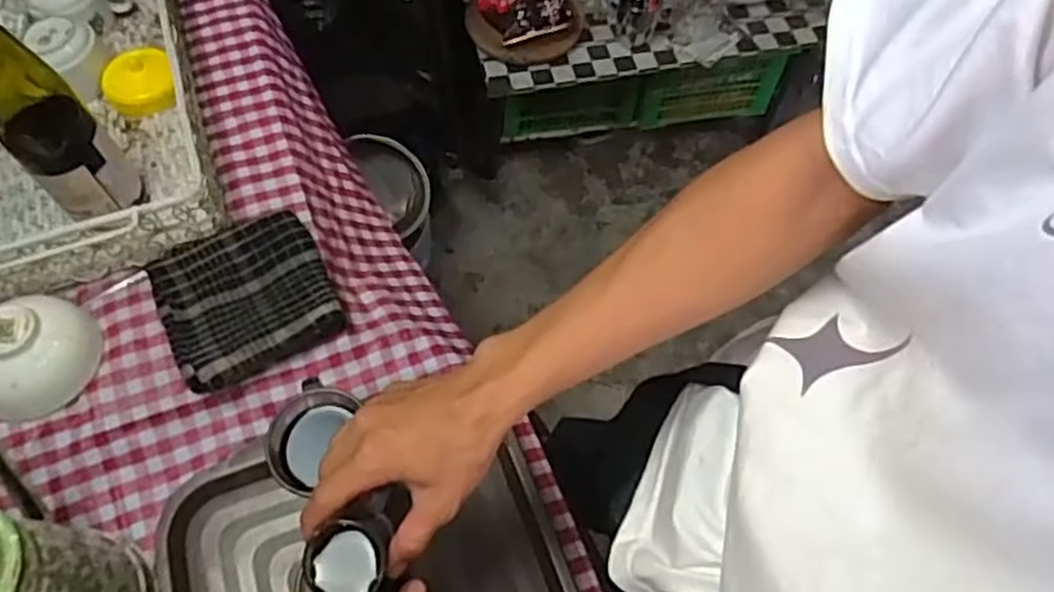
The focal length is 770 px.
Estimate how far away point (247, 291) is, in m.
0.681
